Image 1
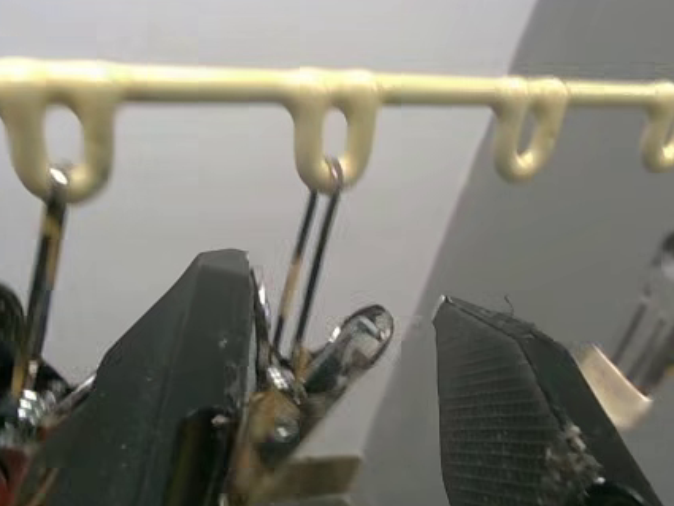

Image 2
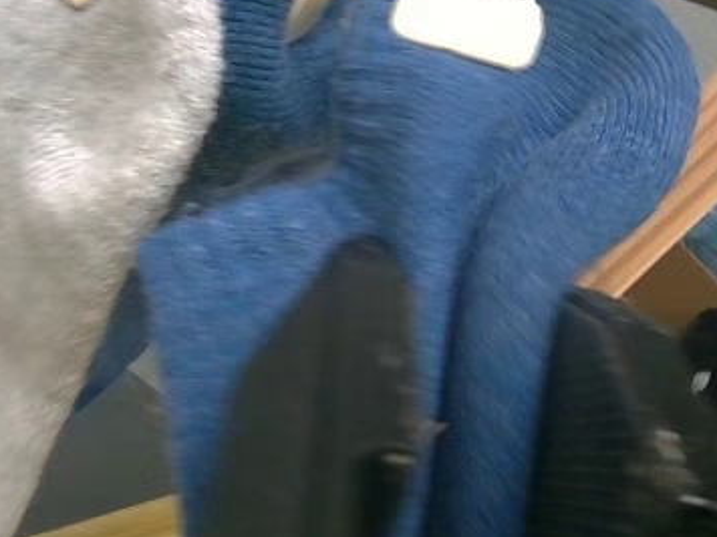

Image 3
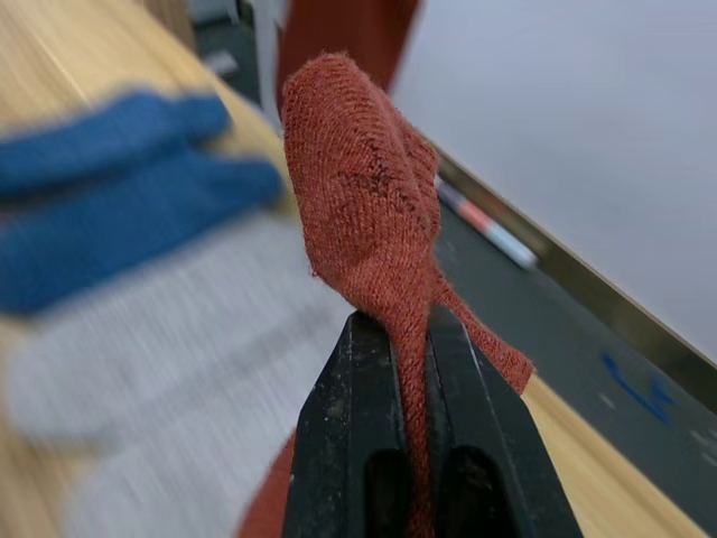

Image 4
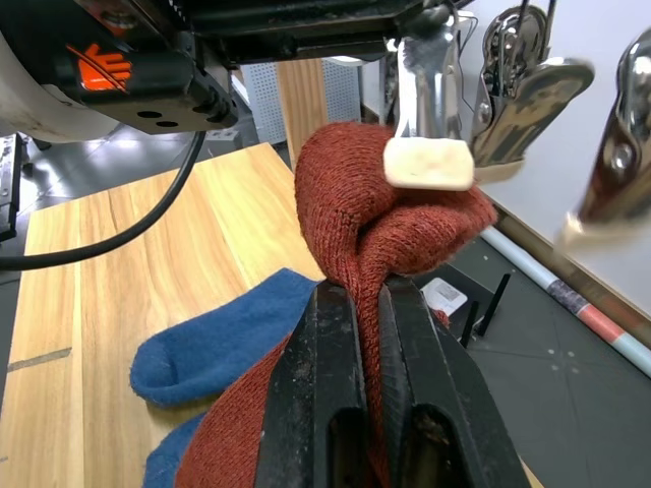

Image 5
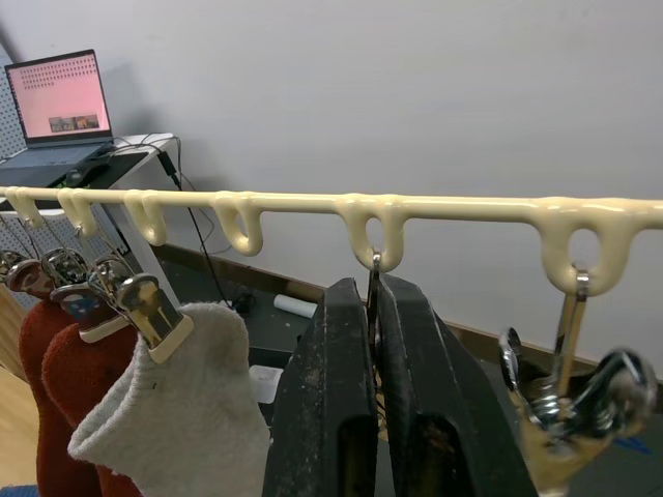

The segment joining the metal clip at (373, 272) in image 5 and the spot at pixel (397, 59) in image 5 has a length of 71 cm.
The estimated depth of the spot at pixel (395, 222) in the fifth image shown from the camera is 10 cm.
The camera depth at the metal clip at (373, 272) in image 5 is 10 cm.
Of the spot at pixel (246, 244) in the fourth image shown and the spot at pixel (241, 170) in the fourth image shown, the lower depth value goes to the spot at pixel (246, 244) in the fourth image shown.
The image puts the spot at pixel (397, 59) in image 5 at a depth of 71 cm.
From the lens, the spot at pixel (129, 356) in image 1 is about 7 cm away.
